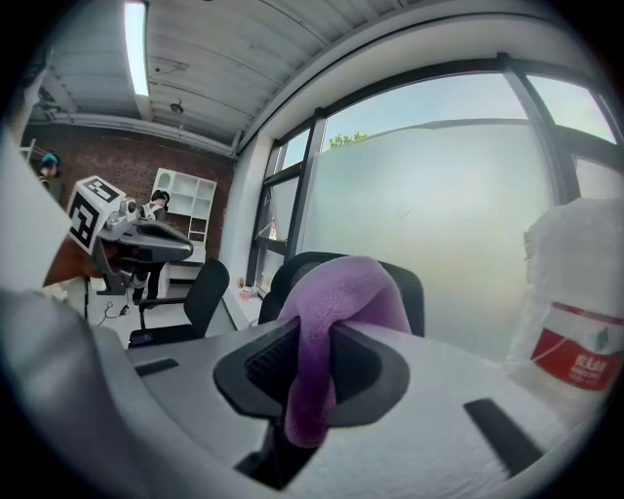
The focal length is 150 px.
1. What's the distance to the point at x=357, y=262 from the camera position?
Close to 4.6 inches.
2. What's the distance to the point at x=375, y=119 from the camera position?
Close to 34.2 inches.
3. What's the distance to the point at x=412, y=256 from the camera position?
Close to 26.5 inches.
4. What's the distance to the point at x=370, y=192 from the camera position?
Close to 34.8 inches.
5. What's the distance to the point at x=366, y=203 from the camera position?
Close to 35.5 inches.
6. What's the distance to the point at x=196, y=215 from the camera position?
Close to 81.7 inches.
